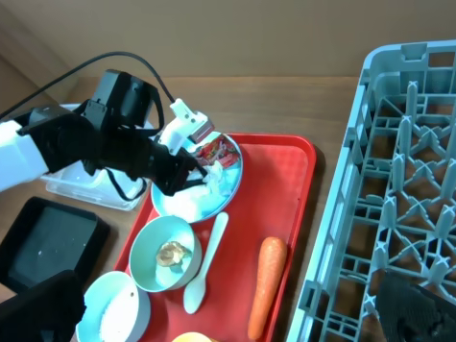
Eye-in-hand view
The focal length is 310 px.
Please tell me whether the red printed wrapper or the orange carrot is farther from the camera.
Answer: the red printed wrapper
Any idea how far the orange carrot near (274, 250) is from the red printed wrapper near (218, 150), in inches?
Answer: 7.2 inches
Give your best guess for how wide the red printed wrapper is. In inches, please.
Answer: 2.4 inches
